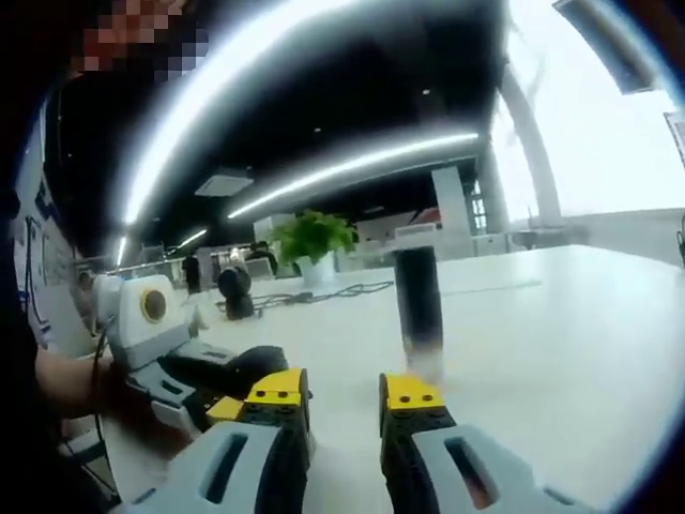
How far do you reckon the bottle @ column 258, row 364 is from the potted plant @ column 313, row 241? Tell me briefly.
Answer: Straight line: 0.76 m.
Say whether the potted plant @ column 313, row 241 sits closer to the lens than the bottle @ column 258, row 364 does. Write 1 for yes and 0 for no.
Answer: 0
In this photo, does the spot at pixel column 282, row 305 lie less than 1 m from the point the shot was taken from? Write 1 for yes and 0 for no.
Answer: 1
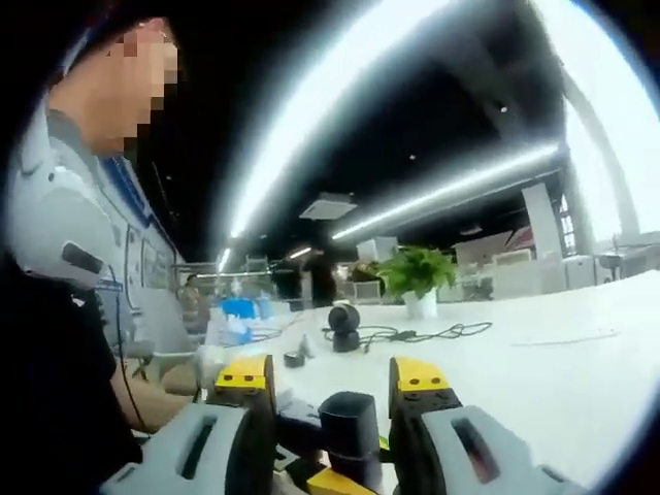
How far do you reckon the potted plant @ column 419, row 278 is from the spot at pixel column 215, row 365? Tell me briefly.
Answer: Straight line: 0.79 m.
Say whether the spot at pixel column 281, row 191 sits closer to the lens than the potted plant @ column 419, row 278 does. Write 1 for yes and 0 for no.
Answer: 0
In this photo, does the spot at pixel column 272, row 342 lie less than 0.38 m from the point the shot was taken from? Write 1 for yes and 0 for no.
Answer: 0
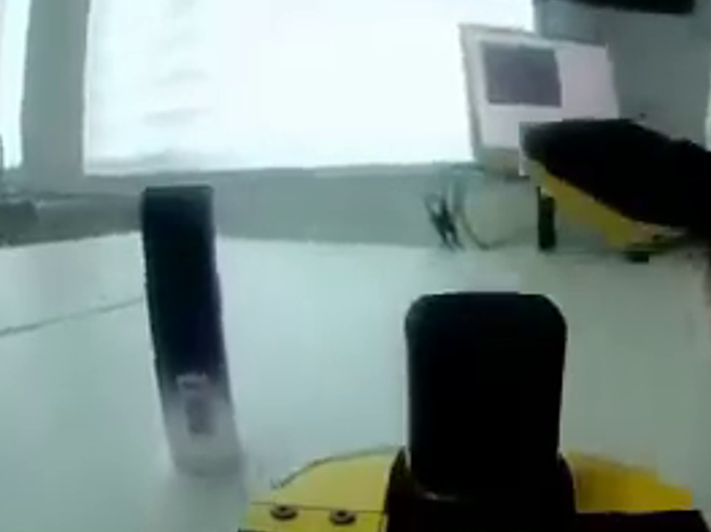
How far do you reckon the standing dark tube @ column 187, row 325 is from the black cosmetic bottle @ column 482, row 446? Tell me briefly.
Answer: Straight line: 0.16 m.
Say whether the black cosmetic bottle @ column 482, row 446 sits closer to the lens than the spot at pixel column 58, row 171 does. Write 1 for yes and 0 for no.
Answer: 1
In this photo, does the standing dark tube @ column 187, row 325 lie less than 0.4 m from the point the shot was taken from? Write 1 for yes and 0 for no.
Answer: 1
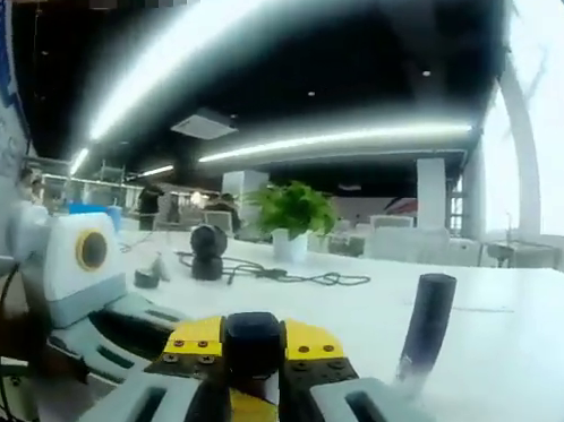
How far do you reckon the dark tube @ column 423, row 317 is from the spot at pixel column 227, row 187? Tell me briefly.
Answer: Straight line: 4.94 m.
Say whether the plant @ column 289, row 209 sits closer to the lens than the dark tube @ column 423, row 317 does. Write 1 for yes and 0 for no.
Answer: 0
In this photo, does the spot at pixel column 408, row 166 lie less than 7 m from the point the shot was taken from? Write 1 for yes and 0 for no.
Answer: 1
